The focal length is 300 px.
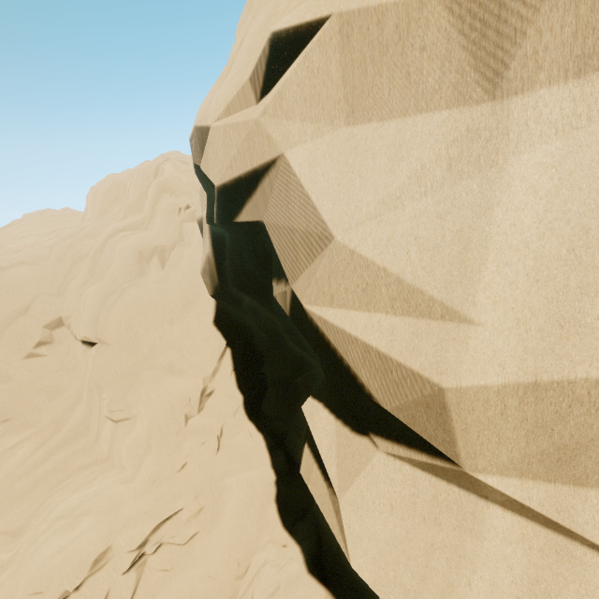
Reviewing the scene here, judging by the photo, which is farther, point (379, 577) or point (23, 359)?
point (23, 359)

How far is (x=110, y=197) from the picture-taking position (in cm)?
1468

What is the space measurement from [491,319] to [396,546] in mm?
1802

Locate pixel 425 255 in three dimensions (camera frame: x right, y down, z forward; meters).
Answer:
(0.68, -0.23, 1.61)

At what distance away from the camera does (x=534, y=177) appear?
1331 mm

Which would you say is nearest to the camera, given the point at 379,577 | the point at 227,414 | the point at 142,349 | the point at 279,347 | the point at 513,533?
the point at 513,533

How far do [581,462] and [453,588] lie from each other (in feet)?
3.80

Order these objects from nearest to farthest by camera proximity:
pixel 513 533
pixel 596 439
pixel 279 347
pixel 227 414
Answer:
1. pixel 596 439
2. pixel 513 533
3. pixel 279 347
4. pixel 227 414

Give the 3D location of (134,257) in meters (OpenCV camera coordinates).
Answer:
(-6.26, -1.58, 11.34)

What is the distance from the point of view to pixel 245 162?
292 centimetres

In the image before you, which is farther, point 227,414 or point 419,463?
point 227,414

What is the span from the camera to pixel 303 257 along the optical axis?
2.51 meters

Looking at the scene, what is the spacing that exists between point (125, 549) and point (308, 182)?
11.5 m

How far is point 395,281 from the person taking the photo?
5.68 ft

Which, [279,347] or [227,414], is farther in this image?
[227,414]

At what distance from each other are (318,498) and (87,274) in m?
13.0

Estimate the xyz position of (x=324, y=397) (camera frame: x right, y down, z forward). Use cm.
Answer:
(25, 99, 303)

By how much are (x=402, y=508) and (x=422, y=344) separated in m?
1.35

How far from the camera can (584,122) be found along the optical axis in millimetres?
1240

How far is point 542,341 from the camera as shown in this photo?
1.26m

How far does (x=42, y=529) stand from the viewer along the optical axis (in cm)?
902

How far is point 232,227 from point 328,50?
2.30 m

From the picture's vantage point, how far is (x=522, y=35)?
1.27 meters
